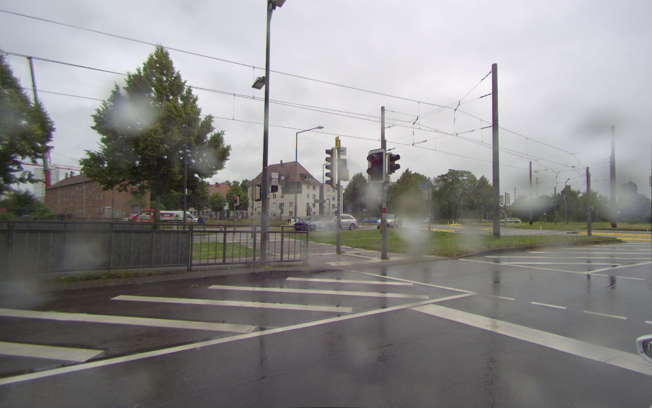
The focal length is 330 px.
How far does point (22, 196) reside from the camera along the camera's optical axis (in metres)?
77.2

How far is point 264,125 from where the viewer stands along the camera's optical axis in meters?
8.20

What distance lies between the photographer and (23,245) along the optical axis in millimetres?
5743

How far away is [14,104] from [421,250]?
90.1 feet

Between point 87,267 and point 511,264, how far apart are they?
9.64 meters

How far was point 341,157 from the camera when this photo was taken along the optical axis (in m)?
12.7

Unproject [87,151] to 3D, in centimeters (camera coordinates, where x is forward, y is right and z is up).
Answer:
(2598, -1876, 411)

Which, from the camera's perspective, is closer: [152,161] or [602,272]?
[602,272]

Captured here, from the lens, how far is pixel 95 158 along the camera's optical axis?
25754mm

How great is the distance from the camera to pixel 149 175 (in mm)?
26628

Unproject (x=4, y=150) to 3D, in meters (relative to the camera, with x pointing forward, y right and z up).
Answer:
(23.78, -23.06, 3.84)

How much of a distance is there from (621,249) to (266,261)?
12889mm

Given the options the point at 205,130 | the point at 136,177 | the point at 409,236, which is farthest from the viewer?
the point at 205,130

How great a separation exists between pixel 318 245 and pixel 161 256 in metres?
7.71

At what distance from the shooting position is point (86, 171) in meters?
25.1

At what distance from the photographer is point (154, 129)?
23.8 meters

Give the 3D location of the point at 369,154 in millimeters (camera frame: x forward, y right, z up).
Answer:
(9954, 1219, 1477)

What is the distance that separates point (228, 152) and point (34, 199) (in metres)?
78.9

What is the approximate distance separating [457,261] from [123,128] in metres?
25.9

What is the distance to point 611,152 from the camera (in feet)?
95.9

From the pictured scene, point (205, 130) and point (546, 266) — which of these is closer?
point (546, 266)

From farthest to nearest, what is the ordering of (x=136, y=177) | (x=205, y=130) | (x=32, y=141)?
(x=205, y=130) > (x=136, y=177) > (x=32, y=141)

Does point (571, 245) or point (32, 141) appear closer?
point (571, 245)
